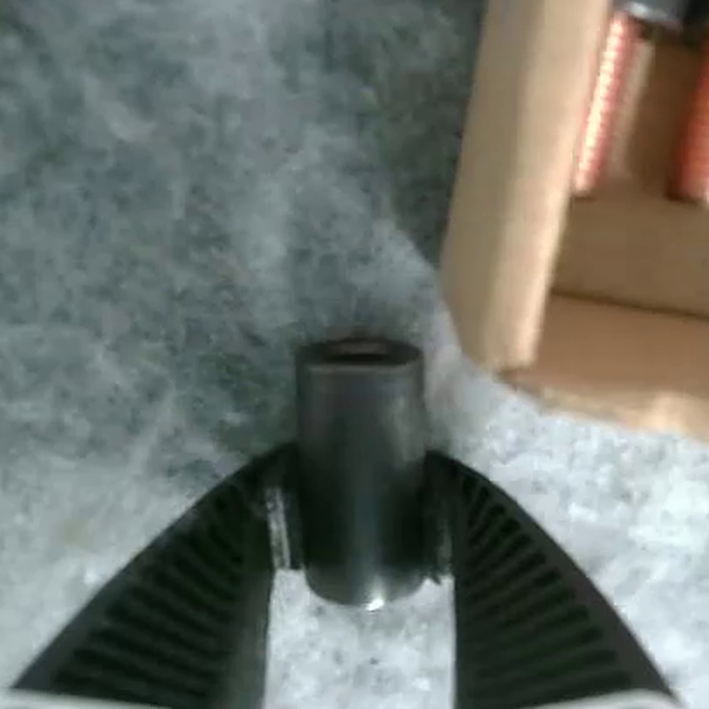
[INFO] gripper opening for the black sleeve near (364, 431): 2 centimetres.
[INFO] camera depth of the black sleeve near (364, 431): 9 centimetres.
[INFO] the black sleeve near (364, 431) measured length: 3 centimetres.
